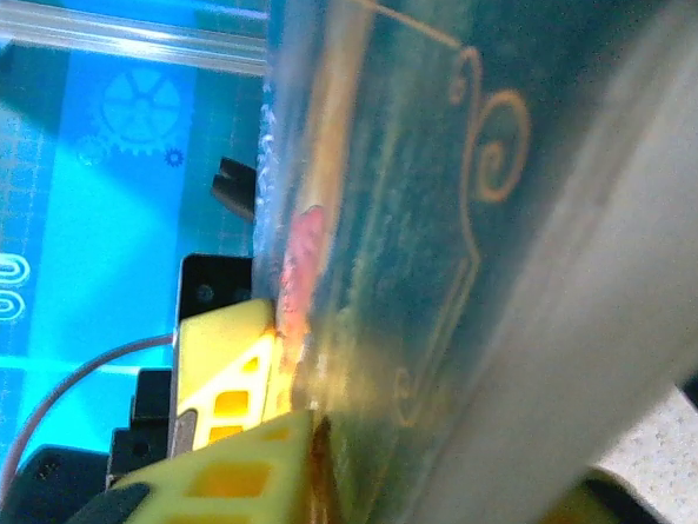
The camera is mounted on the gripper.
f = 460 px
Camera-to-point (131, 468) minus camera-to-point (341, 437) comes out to three inches.
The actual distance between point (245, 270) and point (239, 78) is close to twenty-three inches.
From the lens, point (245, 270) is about nine inches away.
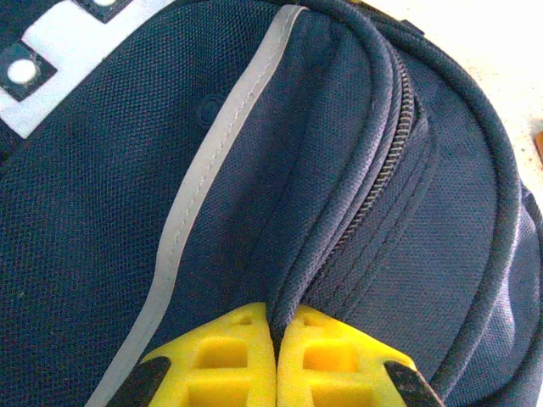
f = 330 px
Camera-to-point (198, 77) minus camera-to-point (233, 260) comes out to one inch.
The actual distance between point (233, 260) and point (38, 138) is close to four inches.
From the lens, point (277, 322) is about three inches away.
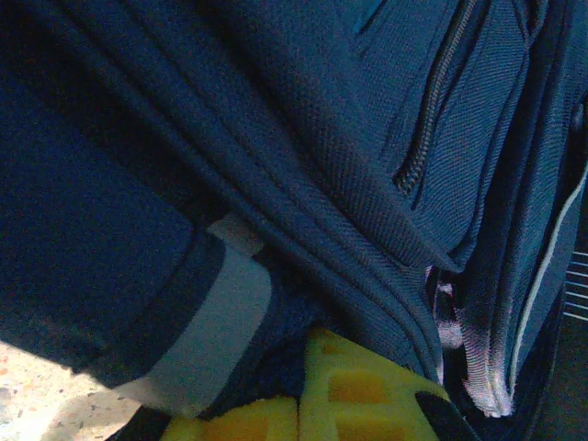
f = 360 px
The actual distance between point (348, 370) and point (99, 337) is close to two inches.
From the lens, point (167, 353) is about two inches away.
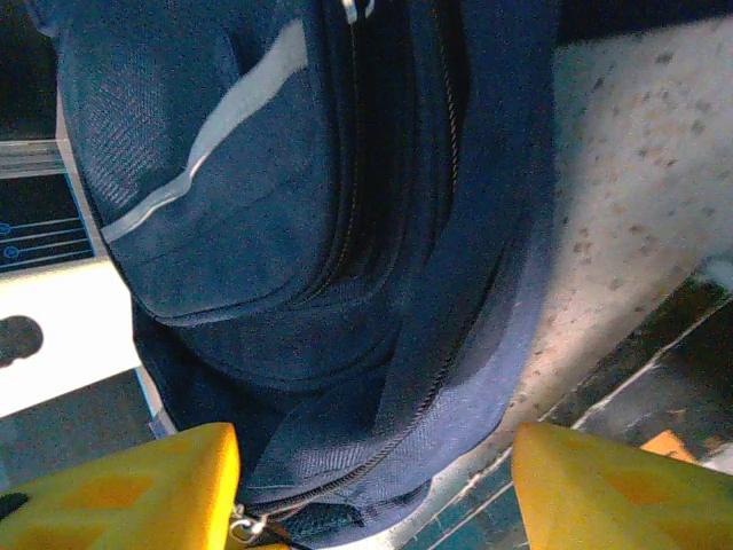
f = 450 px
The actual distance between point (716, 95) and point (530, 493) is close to three inches.
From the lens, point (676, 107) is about four inches away.
